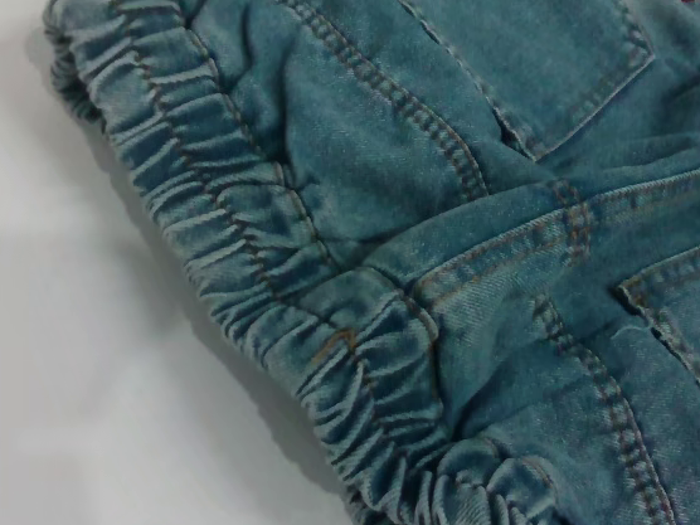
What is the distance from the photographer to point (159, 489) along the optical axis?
0.245 meters

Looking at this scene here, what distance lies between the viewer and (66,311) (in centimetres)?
25.1

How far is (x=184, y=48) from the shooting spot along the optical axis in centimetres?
26.6

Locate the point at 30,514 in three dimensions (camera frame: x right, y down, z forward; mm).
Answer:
(-95, 75, 231)

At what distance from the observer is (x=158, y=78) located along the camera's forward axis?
261 millimetres

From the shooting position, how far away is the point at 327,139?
281 millimetres

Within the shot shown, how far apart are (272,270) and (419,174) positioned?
68 mm

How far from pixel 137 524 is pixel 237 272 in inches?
3.32

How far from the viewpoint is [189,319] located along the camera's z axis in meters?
0.266

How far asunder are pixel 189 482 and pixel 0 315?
0.080 metres

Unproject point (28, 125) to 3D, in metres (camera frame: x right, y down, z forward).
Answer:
(-0.109, -0.047, 0.262)

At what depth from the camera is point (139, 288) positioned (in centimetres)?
26.1

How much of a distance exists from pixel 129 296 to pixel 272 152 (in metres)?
0.073

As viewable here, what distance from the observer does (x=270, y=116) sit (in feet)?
0.919

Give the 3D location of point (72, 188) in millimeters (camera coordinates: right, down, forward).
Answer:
(-95, -25, 263)

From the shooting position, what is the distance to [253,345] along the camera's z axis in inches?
9.86

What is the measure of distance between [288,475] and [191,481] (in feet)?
0.107

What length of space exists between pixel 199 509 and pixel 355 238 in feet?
0.345
